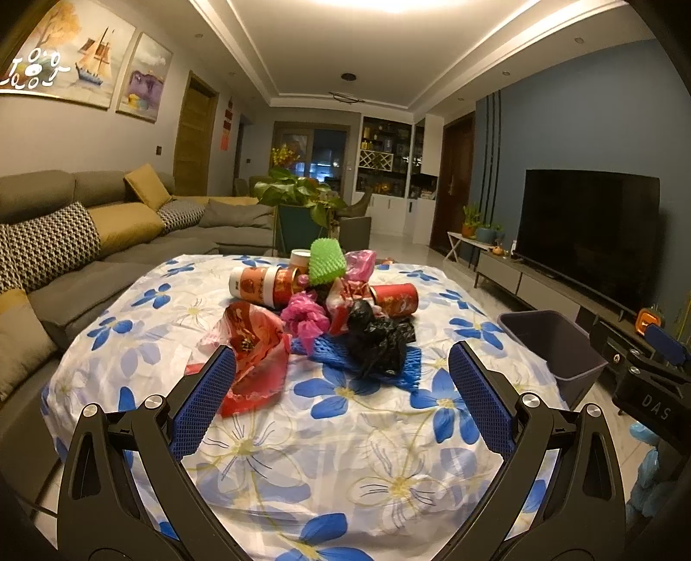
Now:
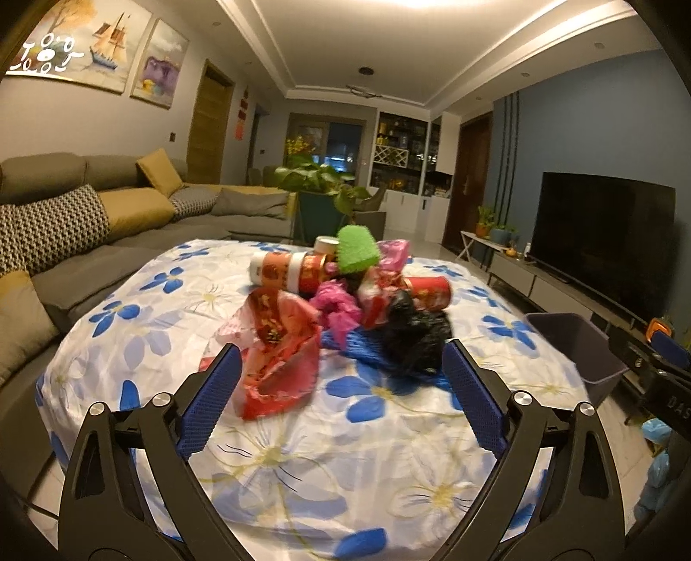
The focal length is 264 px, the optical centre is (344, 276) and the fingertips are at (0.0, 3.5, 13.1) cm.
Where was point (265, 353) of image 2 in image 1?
[239, 360]
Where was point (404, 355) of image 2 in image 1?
[364, 359]
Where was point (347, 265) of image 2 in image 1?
[316, 277]
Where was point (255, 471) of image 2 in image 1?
[232, 460]
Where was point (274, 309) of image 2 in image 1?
[247, 321]
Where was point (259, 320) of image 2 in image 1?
[235, 331]
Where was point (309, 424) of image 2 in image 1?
[277, 420]
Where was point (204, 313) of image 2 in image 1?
[189, 326]
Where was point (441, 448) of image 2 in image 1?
[398, 443]
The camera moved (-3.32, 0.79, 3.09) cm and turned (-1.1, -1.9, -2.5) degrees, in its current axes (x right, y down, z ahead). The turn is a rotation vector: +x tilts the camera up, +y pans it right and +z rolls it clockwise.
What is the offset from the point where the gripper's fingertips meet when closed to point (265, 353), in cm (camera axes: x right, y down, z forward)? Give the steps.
Same point in image 1: (239, 360)
Lens distortion: too large to triangulate
Estimated depth ≈ 22.6 cm
Right of the camera ≈ -7.2 cm
Down from the camera ≈ 7.1 cm
From the fingertips = (right, down, depth) - fingertips = (-7.2, 7.1, 22.6) - (0.0, 3.5, 13.1) = (-7.2, 3.6, 9.5) cm
Would the fingertips close on that exact spot? no
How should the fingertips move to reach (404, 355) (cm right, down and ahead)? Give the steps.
Same point in image 1: (364, 359)
Lens distortion: too large to triangulate
Estimated depth ≈ 25.9 cm
Right of the camera ≈ 6.2 cm
Down from the camera ≈ 8.2 cm
From the fingertips = (right, down, depth) - fingertips = (6.2, 8.2, 25.9) - (0.0, 3.5, 13.1) = (6.2, 4.7, 12.8) cm
Would the fingertips close on that exact spot? no
